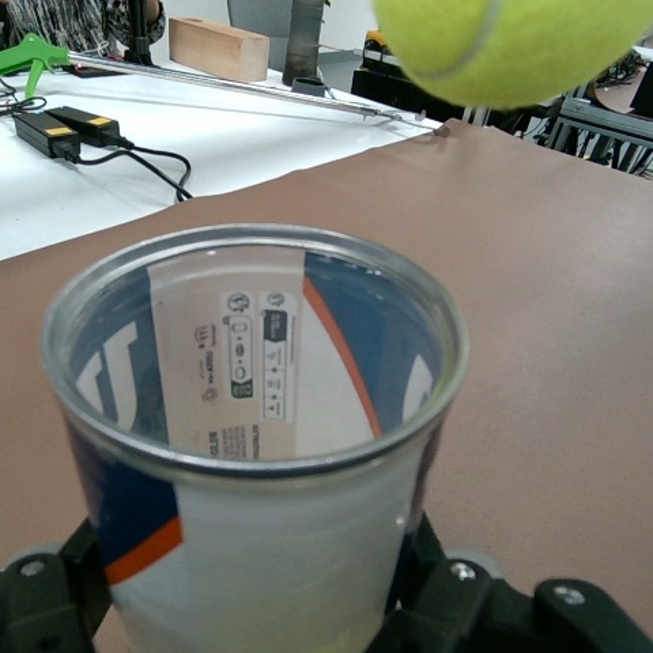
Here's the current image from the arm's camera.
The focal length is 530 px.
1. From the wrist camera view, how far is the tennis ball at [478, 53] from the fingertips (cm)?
about 15.6 cm
